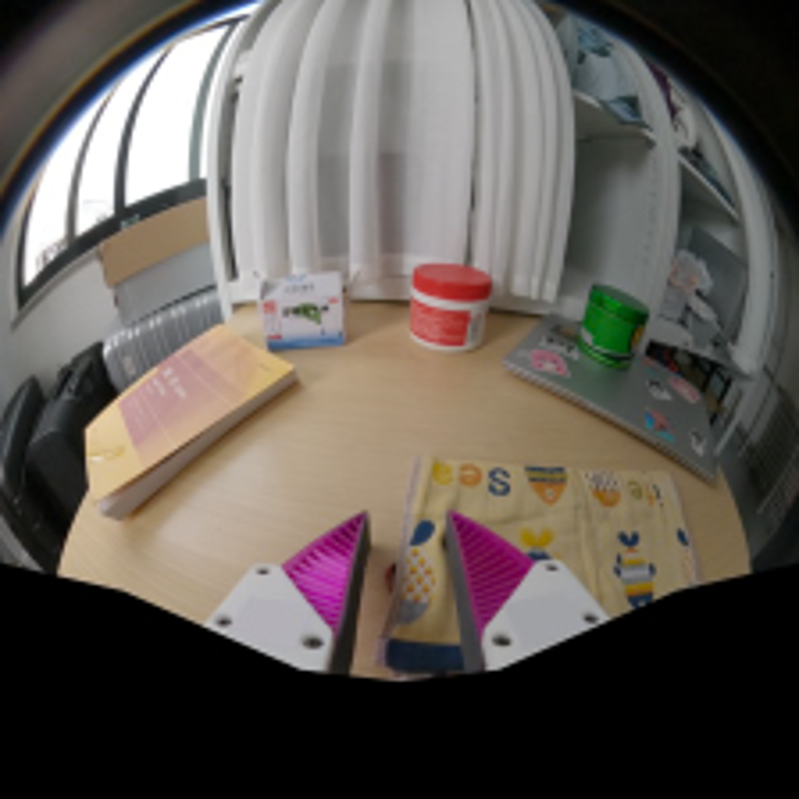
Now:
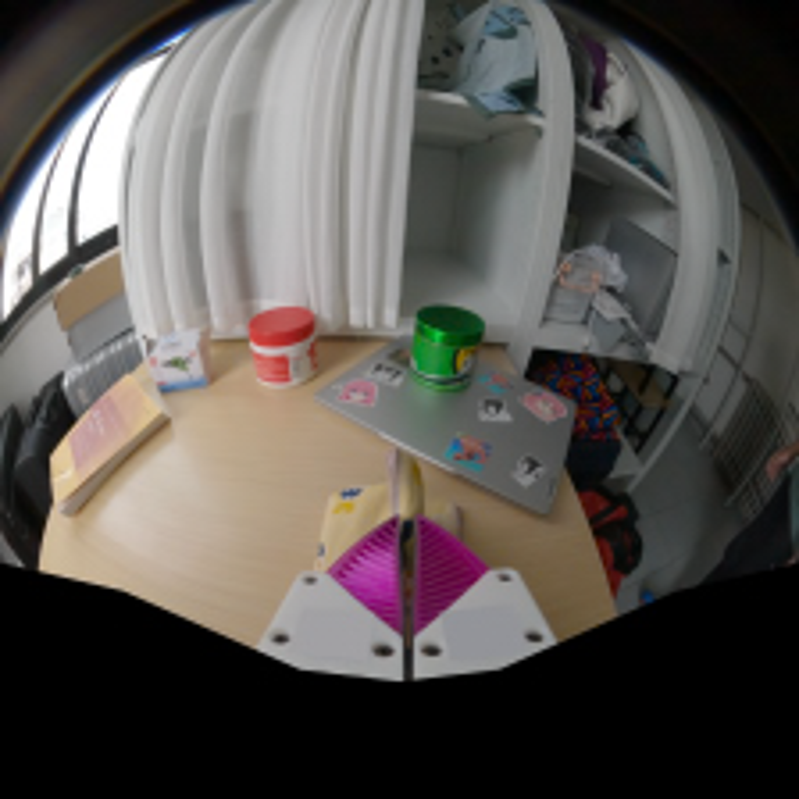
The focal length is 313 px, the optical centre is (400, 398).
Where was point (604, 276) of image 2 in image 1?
[698, 279]
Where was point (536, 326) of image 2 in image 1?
[654, 319]
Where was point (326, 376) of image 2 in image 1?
[498, 344]
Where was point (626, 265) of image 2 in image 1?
[711, 272]
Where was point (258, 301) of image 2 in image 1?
[404, 256]
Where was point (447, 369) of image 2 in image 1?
[624, 346]
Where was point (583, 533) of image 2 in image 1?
[730, 496]
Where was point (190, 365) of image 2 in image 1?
[325, 316]
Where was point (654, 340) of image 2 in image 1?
[734, 343]
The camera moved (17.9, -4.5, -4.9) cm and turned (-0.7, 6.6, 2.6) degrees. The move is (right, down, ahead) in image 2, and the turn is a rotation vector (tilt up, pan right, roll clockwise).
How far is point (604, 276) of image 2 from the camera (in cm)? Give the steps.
Match in image 1: (698, 279)
Lens distortion: too large to triangulate
Depth ≈ 51.1 cm
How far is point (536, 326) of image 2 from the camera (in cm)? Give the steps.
Match in image 1: (654, 319)
Lens distortion: too large to triangulate
Depth ≈ 53.1 cm
